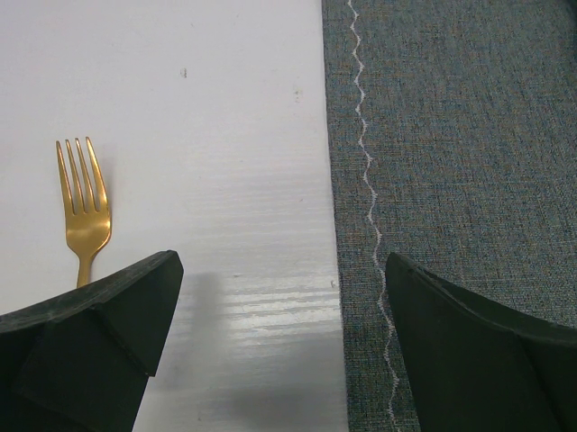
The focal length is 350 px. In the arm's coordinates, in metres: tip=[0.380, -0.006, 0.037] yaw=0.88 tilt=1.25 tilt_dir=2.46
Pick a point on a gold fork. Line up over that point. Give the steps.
Gold fork: pixel (88, 222)
Spot straight below the gripper: (286, 276)
Offset right in the image ≈ -0.110 m
Offset up in the image ≈ 0.028 m
Image right, in the arm's axes = (cos(yaw), sin(yaw)) = (cos(0.88), sin(0.88)) = (0.637, 0.771)
Image up, in the arm's axes = (-sin(yaw), cos(yaw)) = (-0.771, 0.637)
Move = offset right * image right + offset up * image up = -0.110 * (0.637, 0.771) + 0.028 * (-0.771, 0.637) = (-0.092, -0.067) m
New position = tip + move = (0.380, -0.006) + (-0.092, -0.067) = (0.288, -0.073) m
Distance to move = sqrt((-0.092)^2 + (-0.067)^2) = 0.114 m
Already lined up (within 0.02 m)? 0.114 >= 0.02, so no
